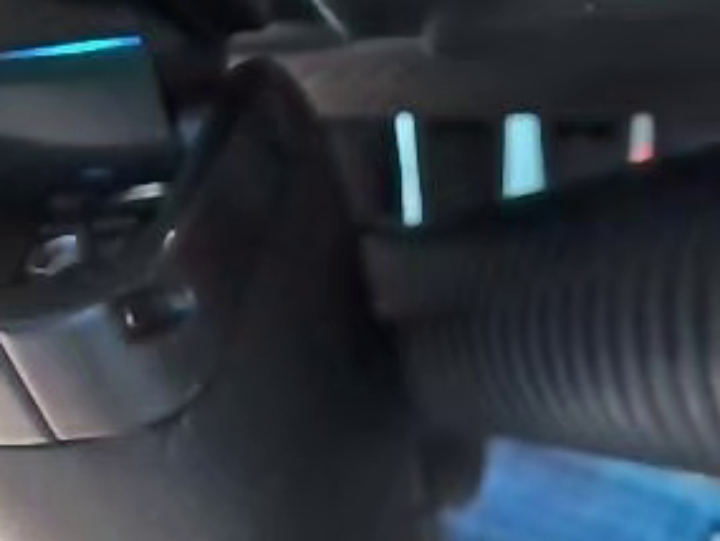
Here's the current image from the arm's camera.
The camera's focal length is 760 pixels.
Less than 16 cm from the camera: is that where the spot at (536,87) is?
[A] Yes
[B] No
A
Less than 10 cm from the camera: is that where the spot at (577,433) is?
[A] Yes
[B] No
A
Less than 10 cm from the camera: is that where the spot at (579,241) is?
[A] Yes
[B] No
A
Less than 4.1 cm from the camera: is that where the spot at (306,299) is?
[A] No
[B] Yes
A
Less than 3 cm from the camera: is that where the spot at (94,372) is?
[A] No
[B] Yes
A
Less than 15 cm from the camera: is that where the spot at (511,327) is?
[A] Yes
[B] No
A
